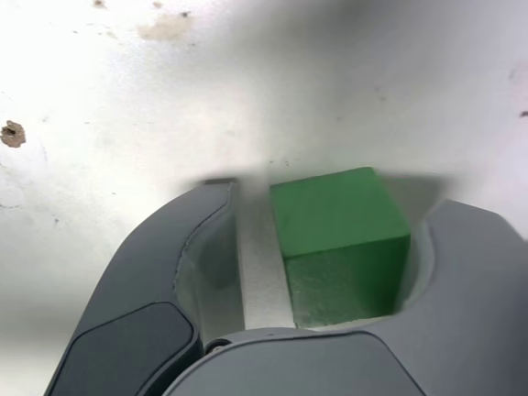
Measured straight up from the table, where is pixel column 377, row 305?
Approximately 43 mm.
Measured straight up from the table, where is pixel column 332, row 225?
Approximately 31 mm.
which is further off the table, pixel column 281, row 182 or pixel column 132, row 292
Pixel column 132, row 292.
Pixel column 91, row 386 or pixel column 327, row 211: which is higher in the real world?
Pixel column 91, row 386.
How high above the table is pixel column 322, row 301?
Approximately 42 mm.
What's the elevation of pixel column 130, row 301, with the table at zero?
Approximately 67 mm.
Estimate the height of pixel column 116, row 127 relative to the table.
Approximately 0 mm.
